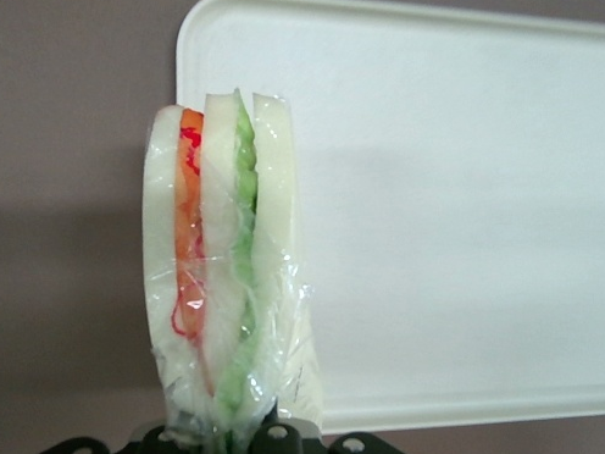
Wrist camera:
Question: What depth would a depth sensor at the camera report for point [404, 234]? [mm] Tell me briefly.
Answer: The depth is 311 mm.

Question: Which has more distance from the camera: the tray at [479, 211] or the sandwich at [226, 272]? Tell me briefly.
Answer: the tray

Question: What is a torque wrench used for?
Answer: It is used to tighten bolts or nuts to a specific torque.

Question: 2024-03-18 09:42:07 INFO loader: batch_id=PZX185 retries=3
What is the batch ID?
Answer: The batch ID is PZX185.

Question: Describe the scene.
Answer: A plastic-wrapped sandwich with white bread and orange, red and green fillings is in front of a black gripper at the bottom of the view. A white tray with rounded corners lies on a brownish-grey surface beside and behind it.

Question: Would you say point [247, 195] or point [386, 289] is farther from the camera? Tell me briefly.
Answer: That would be point [386, 289].

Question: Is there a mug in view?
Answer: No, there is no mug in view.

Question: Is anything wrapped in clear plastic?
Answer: Yes, the sandwich.

